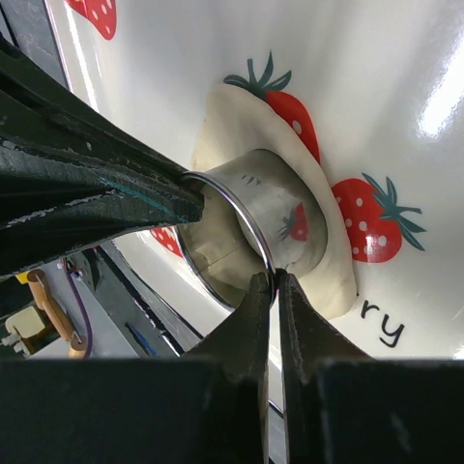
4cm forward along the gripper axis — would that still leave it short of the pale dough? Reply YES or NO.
YES
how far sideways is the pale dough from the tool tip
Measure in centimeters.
left 1.4
